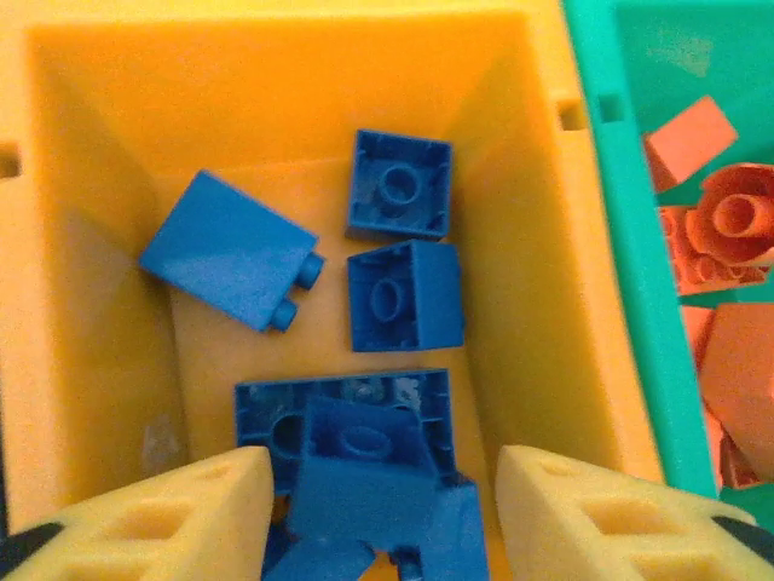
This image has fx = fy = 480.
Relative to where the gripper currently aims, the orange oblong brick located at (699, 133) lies 11.0cm to the right and 5.0cm up.
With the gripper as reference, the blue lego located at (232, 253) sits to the left.
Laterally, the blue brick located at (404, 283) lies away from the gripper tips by 0.7cm to the right.
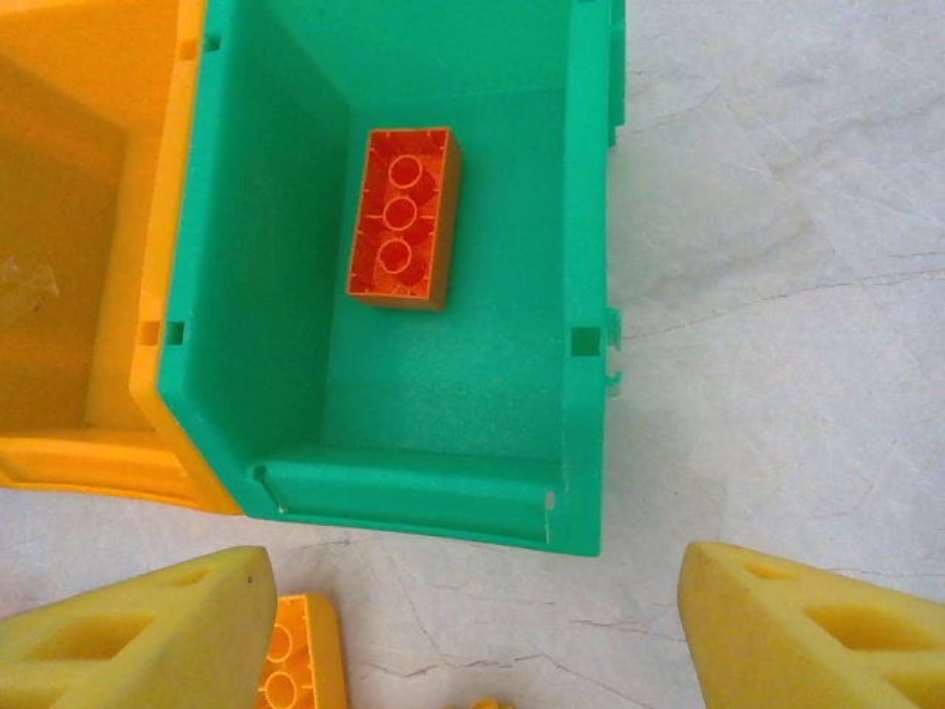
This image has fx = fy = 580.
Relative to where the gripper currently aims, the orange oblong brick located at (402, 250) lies 2.5cm to the left and 1.3cm up.
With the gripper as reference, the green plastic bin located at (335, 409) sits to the left.
